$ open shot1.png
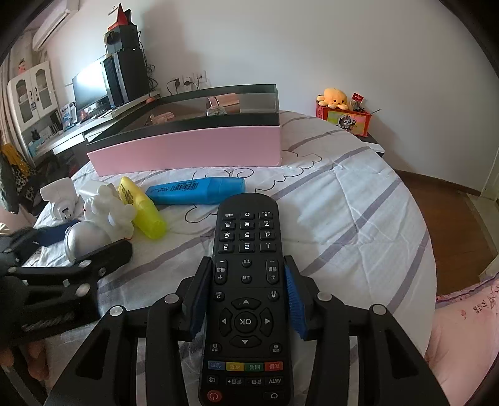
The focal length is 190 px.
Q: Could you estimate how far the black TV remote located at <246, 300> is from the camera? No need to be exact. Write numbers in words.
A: nine centimetres
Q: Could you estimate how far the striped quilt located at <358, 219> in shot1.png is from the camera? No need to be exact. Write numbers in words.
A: thirteen centimetres
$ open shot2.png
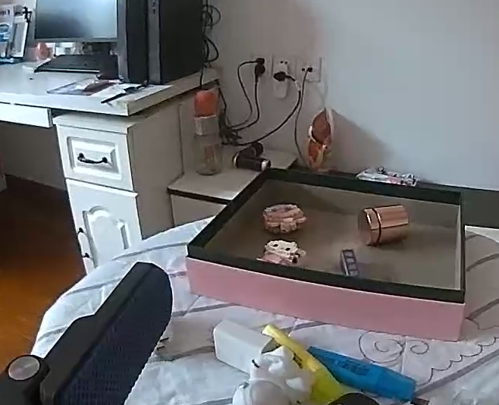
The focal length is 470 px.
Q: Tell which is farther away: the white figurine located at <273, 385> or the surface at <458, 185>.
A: the surface at <458, 185>
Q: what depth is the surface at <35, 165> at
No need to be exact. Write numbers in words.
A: two hundred twenty-six centimetres
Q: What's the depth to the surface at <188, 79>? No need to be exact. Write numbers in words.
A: one hundred forty-five centimetres
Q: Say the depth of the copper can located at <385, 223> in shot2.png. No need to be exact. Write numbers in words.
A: fifty-four centimetres
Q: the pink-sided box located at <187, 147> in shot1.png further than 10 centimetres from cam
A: yes
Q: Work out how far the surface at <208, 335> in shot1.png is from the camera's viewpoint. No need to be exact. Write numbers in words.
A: eight centimetres
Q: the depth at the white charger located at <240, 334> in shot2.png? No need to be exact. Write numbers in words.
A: thirty-eight centimetres
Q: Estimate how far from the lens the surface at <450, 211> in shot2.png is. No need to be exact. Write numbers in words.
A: fifty-seven centimetres
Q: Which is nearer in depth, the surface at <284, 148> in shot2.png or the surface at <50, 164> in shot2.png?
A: the surface at <284, 148> in shot2.png
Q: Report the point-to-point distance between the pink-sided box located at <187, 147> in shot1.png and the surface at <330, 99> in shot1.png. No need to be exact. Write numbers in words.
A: one hundred four centimetres
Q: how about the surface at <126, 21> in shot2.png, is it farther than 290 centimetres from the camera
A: no
